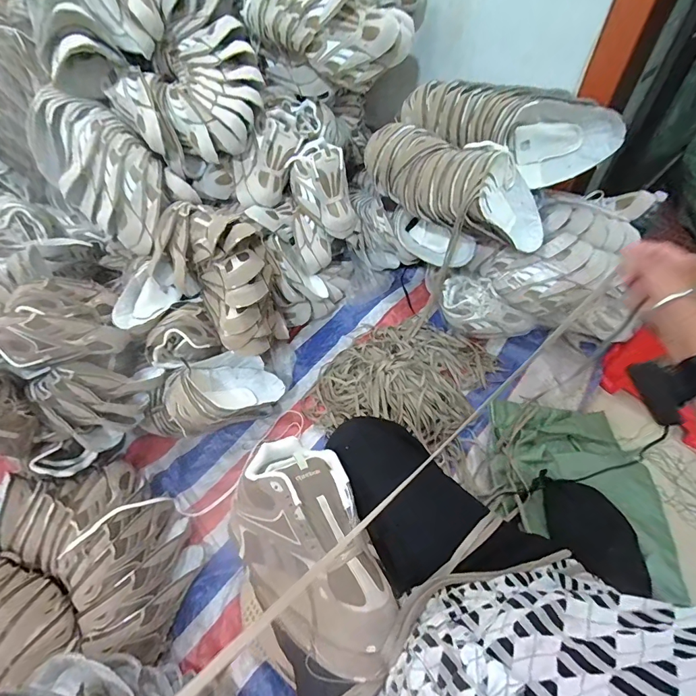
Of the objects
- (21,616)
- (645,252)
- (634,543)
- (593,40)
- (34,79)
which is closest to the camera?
(645,252)

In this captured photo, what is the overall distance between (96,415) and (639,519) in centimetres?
111.9

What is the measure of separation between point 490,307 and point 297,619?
2.793 feet

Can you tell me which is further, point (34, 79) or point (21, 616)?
point (34, 79)

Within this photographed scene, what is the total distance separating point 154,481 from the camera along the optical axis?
2.959ft

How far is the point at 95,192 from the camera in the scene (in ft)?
2.90

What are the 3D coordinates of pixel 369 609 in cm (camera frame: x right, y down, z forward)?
(2.1, 26.0, 38.7)

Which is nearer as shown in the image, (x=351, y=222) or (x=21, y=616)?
(x=21, y=616)

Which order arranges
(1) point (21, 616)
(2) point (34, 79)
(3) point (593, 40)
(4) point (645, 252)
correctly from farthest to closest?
(2) point (34, 79) → (3) point (593, 40) → (1) point (21, 616) → (4) point (645, 252)

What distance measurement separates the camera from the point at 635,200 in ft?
3.19

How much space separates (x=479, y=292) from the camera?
101.3cm

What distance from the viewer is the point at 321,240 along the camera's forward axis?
1.12m

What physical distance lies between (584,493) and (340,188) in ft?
3.08

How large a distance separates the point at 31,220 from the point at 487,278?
1332 mm

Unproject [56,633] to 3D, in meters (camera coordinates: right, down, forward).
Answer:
(-0.487, 0.478, 0.652)

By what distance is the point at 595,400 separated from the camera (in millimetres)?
1004

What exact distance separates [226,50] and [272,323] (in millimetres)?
641

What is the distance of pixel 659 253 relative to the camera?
465 millimetres

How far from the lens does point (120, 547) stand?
0.72 m

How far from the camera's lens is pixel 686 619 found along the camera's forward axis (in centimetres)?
23.9

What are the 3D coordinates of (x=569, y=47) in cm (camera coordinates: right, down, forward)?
(51.1, -69.3, 89.8)

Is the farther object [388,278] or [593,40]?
[388,278]

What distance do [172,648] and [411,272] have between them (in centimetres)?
112.2
